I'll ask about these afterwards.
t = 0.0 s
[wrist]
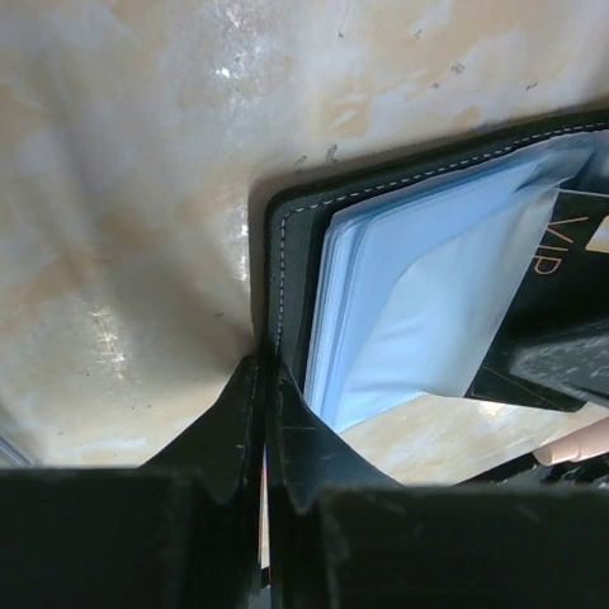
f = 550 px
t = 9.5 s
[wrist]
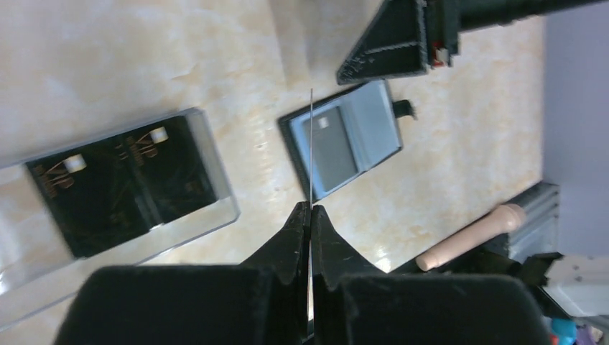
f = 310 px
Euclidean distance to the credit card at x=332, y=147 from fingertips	21 centimetres
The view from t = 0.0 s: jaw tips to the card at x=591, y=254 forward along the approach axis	2 centimetres
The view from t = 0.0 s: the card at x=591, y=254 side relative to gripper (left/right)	Right
